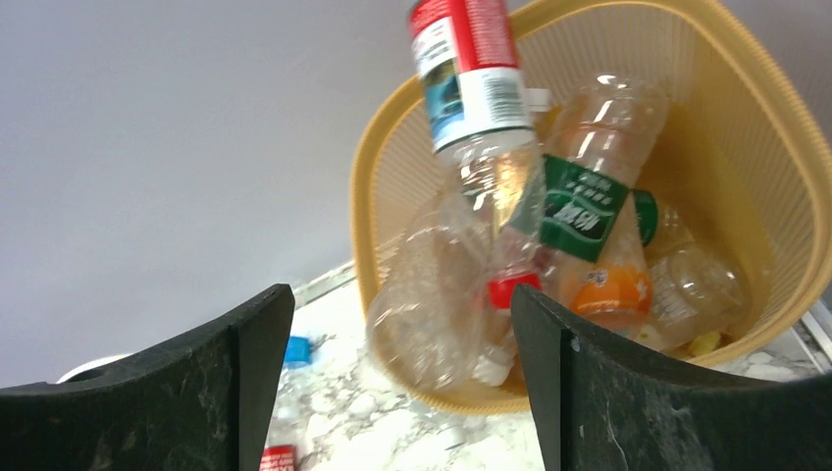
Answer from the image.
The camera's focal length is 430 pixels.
Suppose a hand presses on the camera-view right side of the bottle at (607,127) and shoves it sideways; will the bottle at (607,127) go toward the gripper or away from the gripper?
toward the gripper
Relative to the bottle at (607,127), is steering to the right a move toward or away from it?
toward
Taking image rows numbered from the bottom, is the row of the bottle at (607,127) minus the row of the red cap at (500,285) positive or negative?
positive
For a loop over y counting down from height-1 in top-left-origin pixel coordinates, which is reached first, the red cap at (500,285) or the bottle at (607,127)?
the red cap
